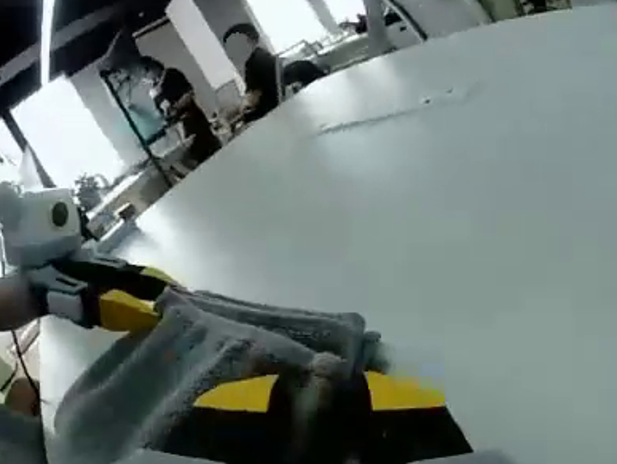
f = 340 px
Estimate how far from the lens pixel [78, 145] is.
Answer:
Pixel [78, 145] sits about 359.4 centimeters away.
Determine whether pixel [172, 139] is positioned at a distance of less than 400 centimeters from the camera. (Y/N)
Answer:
Y.
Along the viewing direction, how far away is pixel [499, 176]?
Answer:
Close to 21.4 centimeters.
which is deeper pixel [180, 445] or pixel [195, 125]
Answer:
Pixel [195, 125], it's more distant.
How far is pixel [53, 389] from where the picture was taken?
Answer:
Pixel [53, 389] sits about 28.6 centimeters away.
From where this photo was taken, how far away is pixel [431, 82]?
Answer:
47.7 centimeters or so.
